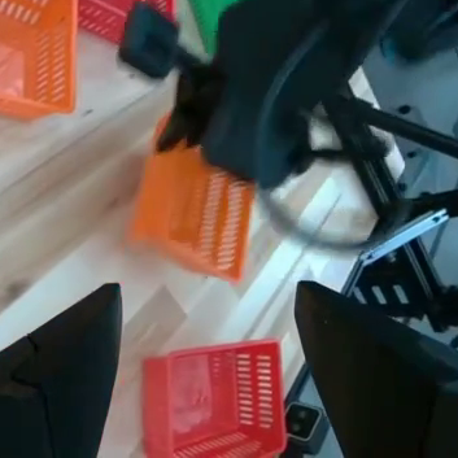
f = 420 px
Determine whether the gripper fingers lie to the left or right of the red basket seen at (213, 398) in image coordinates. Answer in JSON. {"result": "left"}
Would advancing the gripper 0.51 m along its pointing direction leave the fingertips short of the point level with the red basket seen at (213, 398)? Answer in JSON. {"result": false}
